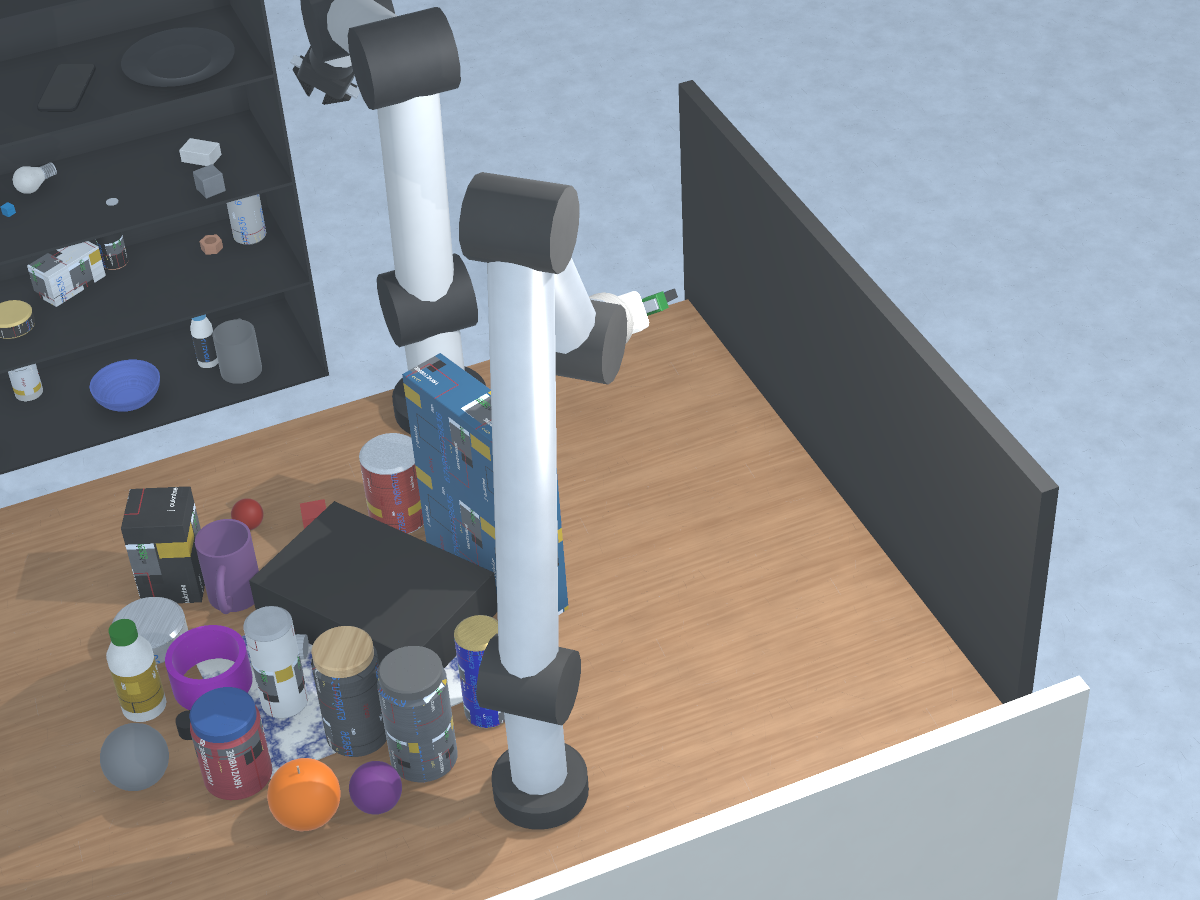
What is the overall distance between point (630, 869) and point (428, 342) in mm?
844

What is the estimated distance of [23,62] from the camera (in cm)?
391.6

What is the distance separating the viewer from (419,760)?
2.26 m

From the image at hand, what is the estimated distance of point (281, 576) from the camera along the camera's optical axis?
244.4cm

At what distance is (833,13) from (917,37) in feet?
0.78

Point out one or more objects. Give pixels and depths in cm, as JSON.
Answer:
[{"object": "box", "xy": [163, 543], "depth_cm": 244.7}, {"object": "mug", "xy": [227, 564], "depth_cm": 244.7}]

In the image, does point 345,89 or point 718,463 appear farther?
point 345,89

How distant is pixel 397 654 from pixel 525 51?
324.1 cm

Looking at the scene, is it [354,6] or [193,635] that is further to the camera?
[354,6]

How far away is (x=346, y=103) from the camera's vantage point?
5097 millimetres

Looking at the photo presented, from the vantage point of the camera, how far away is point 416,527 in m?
2.58

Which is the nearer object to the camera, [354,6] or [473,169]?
[354,6]

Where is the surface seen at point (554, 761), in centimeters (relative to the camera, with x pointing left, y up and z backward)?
(4.8, -32.6, -220.0)

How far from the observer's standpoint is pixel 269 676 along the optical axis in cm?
231.5

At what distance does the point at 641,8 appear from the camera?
536.8 cm

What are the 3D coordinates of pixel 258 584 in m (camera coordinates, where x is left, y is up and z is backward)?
(0.396, -0.156, -2.437)

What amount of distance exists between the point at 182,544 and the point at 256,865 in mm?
421

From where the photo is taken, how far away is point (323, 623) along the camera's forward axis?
2.40 metres
